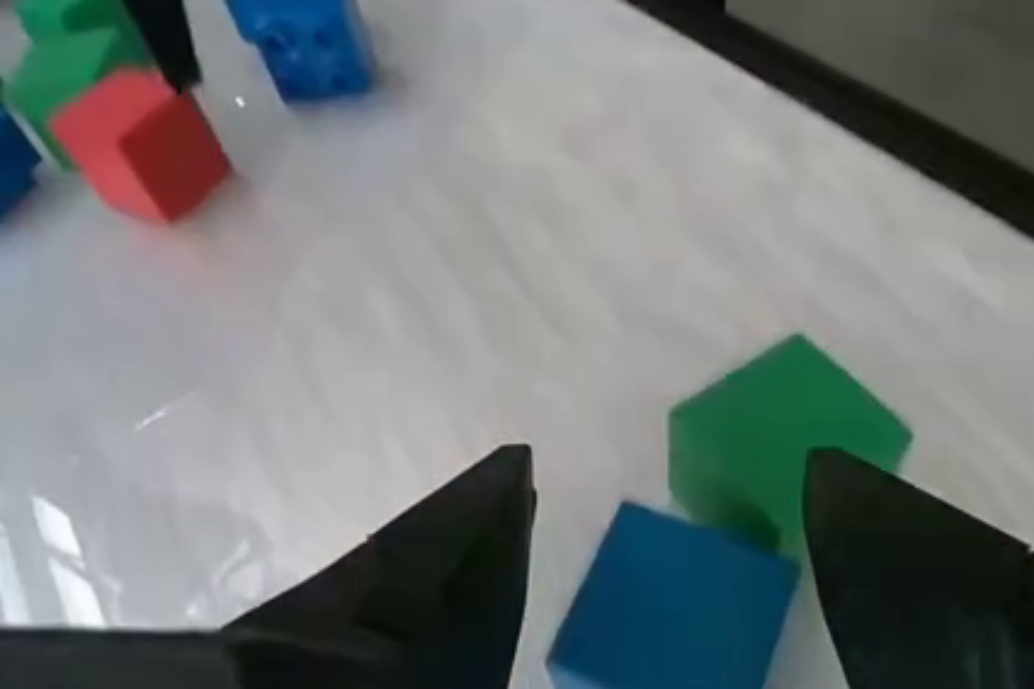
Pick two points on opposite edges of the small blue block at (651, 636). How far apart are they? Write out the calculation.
Real size ~ 3.0 cm
Endpoints: (572, 610), (766, 674)
Size in pixels = sqrt((766 - 572)**2 + (674 - 610)**2) = 204 px
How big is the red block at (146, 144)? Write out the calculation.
Real size ~ 3.9 cm
Endpoints: (91, 183), (197, 109)
Size in pixels = sqrt((197 - 91)**2 + (183 - 109)**2) = 129 px
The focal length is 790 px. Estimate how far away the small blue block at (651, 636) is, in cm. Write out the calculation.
Depth = focal length * real size / size in pixels = 790 * 3.0 / 204 = 11.6 cm
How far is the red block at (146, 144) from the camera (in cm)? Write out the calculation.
Depth = focal length * real size / size in pixels = 790 * 3.9 / 129 = 23.9 cm
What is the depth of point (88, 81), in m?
0.24
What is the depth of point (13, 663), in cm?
3.5
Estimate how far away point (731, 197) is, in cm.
22.3
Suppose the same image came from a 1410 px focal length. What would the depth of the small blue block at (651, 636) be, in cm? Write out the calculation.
Depth = focal length * real size / size in pixels = 1410 * 3.0 / 204 = 20.7 cm
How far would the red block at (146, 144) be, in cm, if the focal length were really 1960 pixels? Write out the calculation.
Depth = focal length * real size / size in pixels = 1960 * 3.9 / 129 = 59.3 cm
